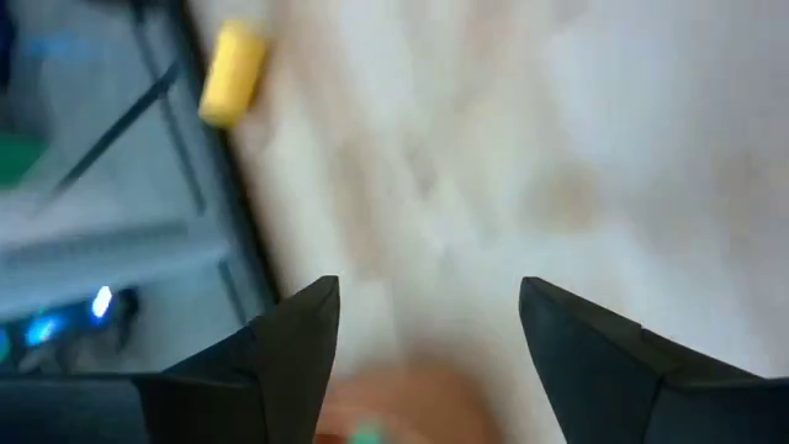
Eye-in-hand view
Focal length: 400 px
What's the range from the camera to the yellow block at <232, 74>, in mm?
Approx. 268 mm
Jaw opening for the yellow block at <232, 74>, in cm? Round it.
Approx. 3 cm
